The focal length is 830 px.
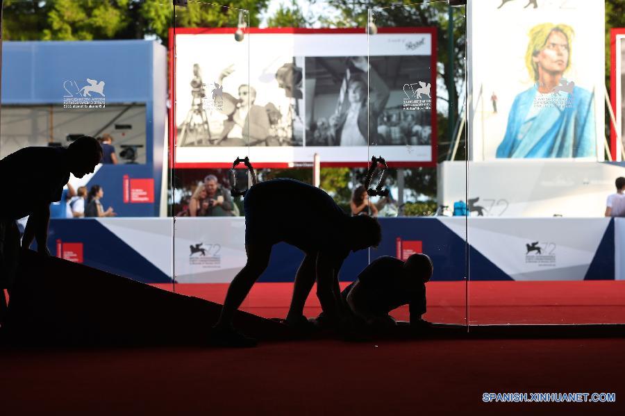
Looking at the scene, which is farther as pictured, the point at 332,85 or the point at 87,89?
the point at 332,85

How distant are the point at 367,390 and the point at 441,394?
291mm

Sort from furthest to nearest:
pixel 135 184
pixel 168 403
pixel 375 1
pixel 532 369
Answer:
1. pixel 375 1
2. pixel 135 184
3. pixel 532 369
4. pixel 168 403

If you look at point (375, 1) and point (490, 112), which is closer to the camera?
point (490, 112)

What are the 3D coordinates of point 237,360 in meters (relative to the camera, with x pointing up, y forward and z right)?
(-0.75, 4.04, -0.37)

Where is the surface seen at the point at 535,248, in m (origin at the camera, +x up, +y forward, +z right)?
(-0.45, 9.30, 2.51)

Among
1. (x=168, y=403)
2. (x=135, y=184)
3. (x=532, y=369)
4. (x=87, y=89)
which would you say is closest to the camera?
(x=168, y=403)

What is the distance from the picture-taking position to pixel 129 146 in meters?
12.1

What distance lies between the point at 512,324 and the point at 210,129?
3169mm

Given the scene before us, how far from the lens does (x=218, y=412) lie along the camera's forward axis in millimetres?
2914

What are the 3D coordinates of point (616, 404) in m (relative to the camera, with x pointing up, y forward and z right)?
(-0.72, 3.01, 1.11)

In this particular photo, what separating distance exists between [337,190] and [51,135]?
12.1m

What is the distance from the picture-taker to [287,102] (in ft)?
40.9

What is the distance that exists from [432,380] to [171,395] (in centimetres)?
110

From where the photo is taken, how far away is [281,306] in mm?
7070

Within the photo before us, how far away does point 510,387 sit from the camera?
133 inches

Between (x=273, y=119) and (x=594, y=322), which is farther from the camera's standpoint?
(x=273, y=119)

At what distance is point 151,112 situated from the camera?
1211cm

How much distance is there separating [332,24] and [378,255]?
1761cm

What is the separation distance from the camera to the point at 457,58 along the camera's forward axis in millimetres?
6727

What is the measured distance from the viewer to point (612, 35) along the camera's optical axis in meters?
11.2

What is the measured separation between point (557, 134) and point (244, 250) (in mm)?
6554

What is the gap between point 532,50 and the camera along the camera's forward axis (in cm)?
1231
